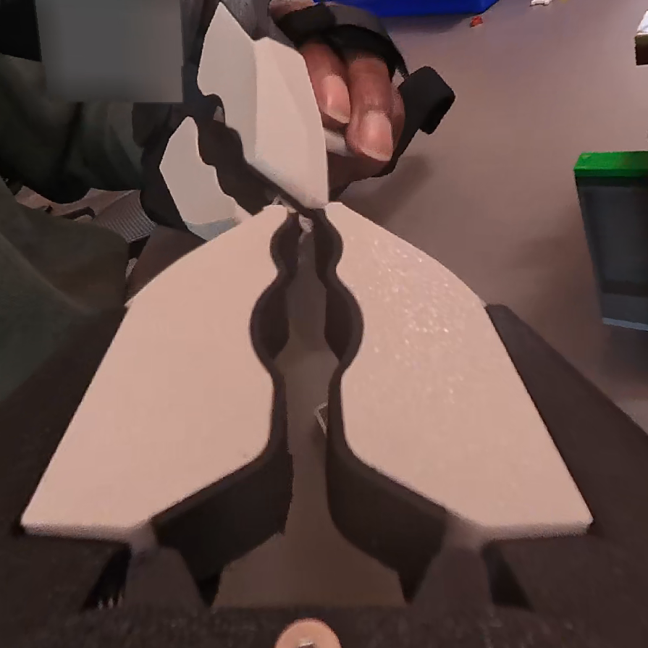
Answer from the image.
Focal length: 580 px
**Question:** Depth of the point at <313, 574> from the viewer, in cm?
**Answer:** About 19.8 centimetres.

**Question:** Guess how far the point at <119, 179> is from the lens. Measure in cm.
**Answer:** Maybe 40.4 centimetres.

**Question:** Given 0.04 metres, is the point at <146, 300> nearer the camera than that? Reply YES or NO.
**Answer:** NO

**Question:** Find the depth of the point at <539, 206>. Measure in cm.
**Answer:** The depth is 26.7 centimetres.

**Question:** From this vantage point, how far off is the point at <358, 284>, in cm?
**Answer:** 10.0 centimetres.

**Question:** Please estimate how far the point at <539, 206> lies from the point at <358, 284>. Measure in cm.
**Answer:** Around 19.7 centimetres, point to point.

